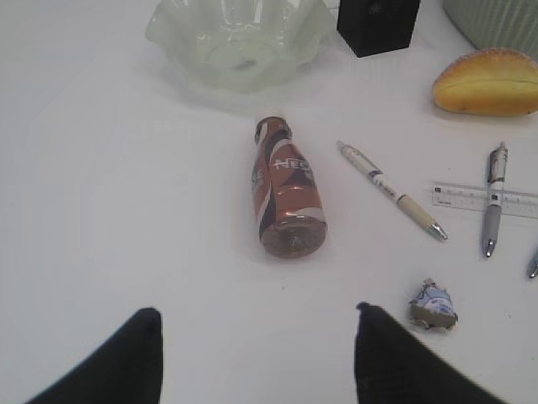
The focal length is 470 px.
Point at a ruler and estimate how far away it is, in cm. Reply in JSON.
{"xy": [447, 195], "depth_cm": 45.3}
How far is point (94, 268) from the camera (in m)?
0.411
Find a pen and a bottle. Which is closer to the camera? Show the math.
Pen: pixel (407, 204), depth ~ 43.9 cm
Bottle: pixel (286, 202), depth ~ 37.9 cm
Compare the depths: 37.9 < 43.9
Closer to the camera: bottle
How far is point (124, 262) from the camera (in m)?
0.414
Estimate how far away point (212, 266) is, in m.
0.410
